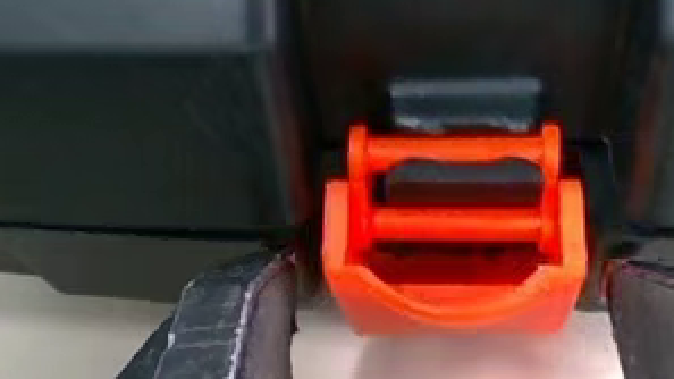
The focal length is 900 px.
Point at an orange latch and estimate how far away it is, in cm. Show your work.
Location: (466, 262)
Opposite edges: (325, 229), (584, 229)
Span in pixels = 584 - 325 = 259 px
Real span ≈ 2.7 cm
Distance from the camera = focal length × real span / span in pixels = 900 × 2.7 / 259 = 9.4 cm
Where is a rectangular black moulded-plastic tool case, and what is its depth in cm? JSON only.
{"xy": [32, 5], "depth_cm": 8.1}
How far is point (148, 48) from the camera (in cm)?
8.0
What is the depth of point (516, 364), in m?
0.12
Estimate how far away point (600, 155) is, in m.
0.10
